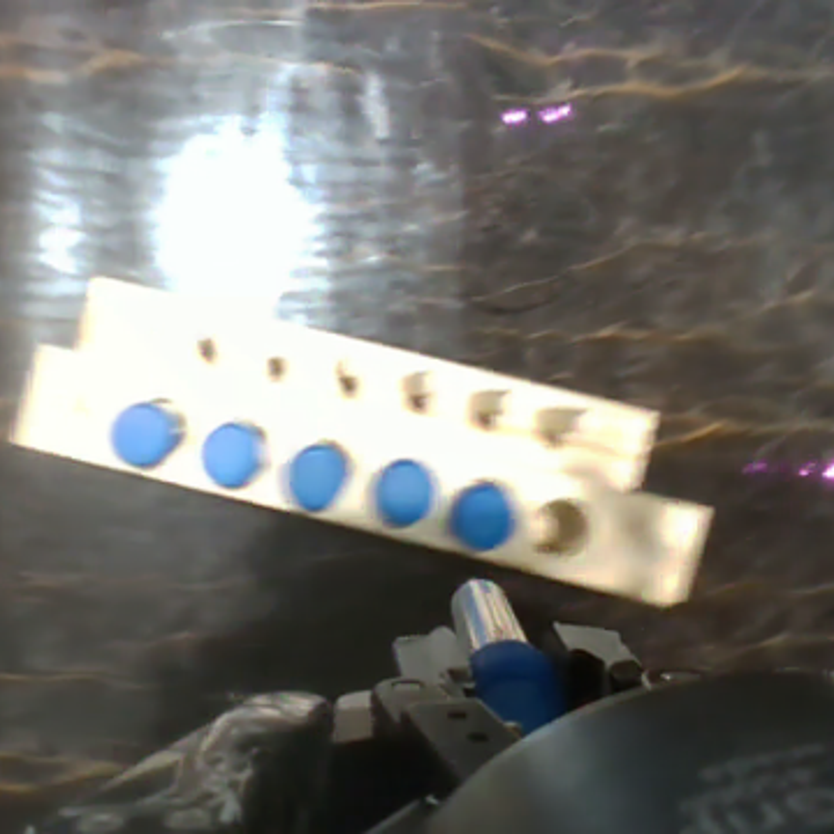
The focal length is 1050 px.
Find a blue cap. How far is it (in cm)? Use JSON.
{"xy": [147, 427], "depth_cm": 32.0}
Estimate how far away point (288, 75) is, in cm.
43.1
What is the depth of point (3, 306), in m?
0.428
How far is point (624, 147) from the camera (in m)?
0.441
